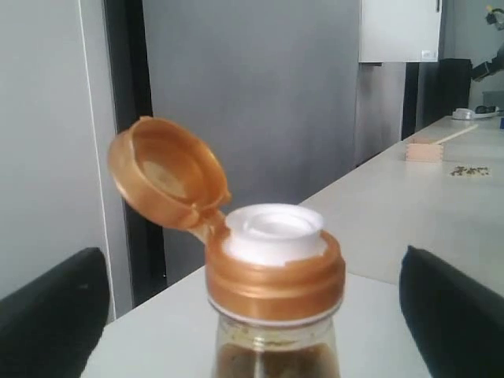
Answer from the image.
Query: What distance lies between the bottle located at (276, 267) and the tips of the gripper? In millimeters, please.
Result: 24 mm
